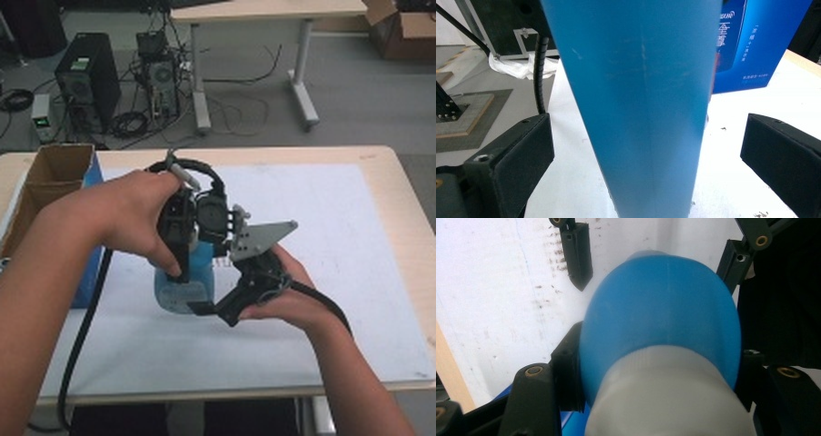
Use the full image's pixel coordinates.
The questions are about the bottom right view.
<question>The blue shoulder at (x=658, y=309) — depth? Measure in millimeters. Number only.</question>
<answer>68</answer>
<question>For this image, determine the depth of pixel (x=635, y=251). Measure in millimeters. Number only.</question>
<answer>265</answer>
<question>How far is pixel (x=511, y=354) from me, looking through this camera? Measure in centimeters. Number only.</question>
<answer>36</answer>
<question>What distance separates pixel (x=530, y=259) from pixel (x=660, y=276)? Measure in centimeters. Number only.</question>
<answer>28</answer>
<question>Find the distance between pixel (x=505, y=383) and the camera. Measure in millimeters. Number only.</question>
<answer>390</answer>
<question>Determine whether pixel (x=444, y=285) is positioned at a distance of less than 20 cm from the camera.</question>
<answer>No.</answer>
